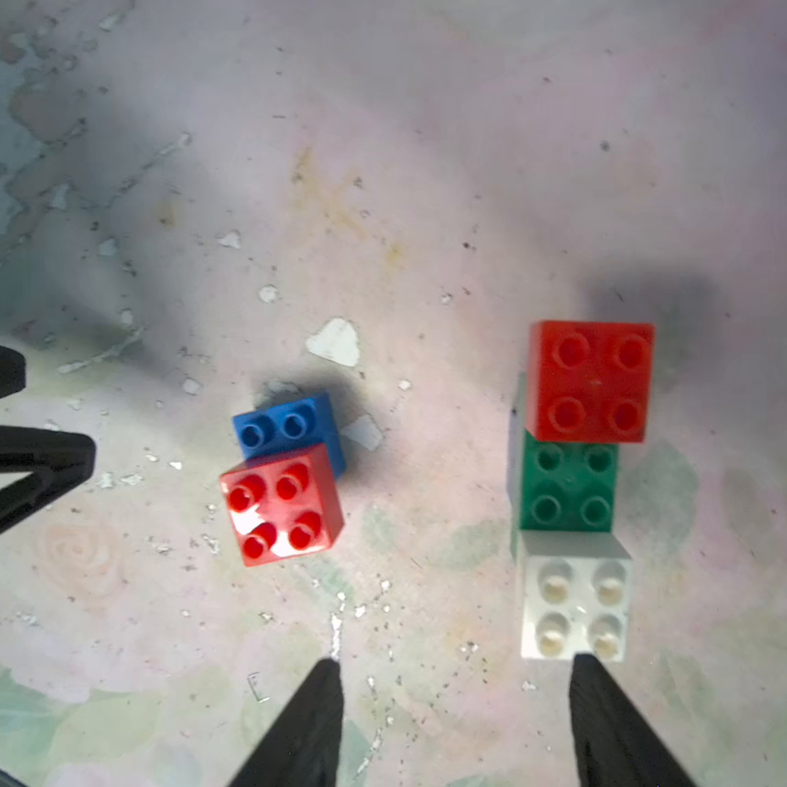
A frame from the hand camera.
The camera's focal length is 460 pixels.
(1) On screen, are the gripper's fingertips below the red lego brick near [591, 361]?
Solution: Yes.
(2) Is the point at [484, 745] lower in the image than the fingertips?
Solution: Yes.
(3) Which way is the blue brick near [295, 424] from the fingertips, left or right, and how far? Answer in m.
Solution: That's 0.055 metres left.
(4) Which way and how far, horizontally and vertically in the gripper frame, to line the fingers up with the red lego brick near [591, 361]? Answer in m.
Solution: Go 0.040 metres right and 0.041 metres up.
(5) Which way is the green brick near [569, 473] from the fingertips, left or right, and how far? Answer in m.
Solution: That's 0.040 metres right.
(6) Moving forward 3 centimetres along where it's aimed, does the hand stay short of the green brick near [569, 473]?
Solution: Yes
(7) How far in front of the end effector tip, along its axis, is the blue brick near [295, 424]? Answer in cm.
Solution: 8.7 centimetres ahead.
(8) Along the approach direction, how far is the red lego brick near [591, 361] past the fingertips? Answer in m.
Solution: Looks like 0.057 metres.
